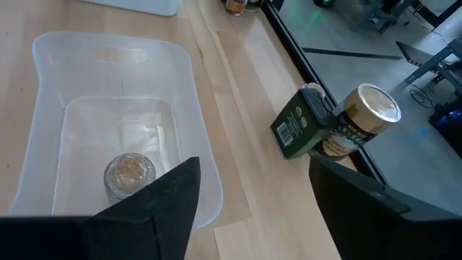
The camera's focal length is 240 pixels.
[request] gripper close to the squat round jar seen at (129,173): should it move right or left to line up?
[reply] left
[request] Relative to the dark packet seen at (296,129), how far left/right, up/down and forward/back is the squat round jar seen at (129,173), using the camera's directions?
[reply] left 16.1 cm / down 3.4 cm / back 11.4 cm
